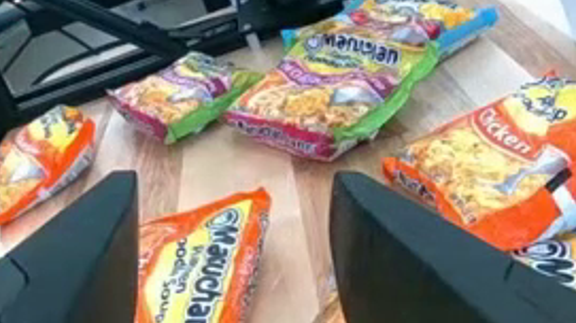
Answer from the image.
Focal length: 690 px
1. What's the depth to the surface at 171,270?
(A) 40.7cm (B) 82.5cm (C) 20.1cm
(A) 40.7cm
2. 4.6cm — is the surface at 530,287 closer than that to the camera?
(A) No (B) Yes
(A) No
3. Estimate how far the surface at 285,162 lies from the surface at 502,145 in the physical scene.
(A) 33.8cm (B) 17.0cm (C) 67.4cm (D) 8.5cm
(B) 17.0cm
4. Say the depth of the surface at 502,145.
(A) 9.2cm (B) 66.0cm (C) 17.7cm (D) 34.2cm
(D) 34.2cm
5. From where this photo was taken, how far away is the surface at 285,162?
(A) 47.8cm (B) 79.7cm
(A) 47.8cm
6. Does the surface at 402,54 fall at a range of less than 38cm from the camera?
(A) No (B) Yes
(A) No
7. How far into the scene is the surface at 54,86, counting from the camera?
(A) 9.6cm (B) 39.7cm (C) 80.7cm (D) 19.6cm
(C) 80.7cm
